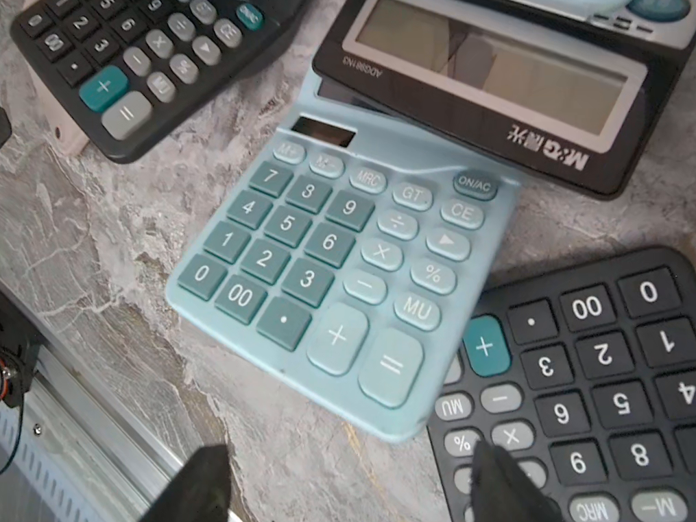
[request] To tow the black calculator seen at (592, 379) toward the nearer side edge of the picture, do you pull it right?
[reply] Yes.
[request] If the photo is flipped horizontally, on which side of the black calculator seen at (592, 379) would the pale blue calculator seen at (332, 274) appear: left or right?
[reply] Right.
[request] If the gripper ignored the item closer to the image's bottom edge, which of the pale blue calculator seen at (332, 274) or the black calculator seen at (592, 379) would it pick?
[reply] The pale blue calculator.
